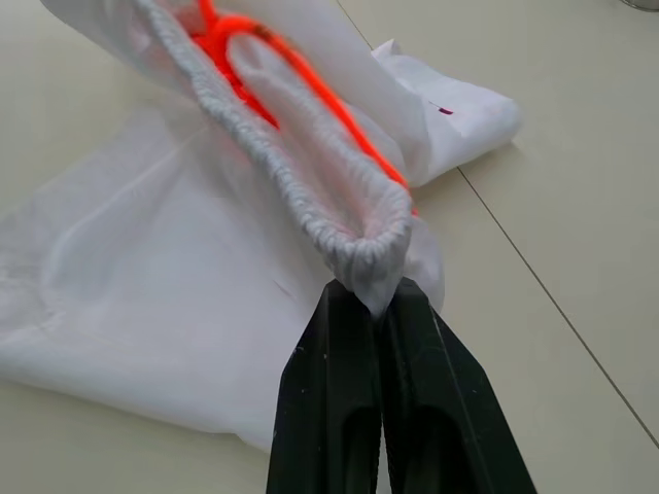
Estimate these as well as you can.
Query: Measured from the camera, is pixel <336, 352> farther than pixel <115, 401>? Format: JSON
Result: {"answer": false}
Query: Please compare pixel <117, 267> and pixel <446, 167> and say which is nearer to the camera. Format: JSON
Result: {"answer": "pixel <117, 267>"}
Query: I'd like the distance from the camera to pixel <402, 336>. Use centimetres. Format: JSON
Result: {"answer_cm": 6.6}
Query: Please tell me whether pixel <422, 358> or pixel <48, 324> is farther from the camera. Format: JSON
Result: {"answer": "pixel <48, 324>"}
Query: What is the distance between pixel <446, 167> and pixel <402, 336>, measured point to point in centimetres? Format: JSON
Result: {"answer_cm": 20.0}
